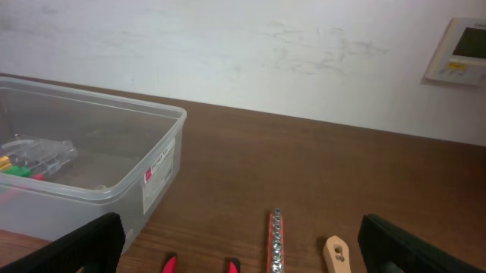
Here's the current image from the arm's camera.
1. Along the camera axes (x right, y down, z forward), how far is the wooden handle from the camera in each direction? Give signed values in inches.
(4.4, 5.2, 11.1)
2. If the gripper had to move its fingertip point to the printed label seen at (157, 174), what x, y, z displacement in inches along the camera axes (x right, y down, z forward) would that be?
(-3.7, 0.4, 7.3)
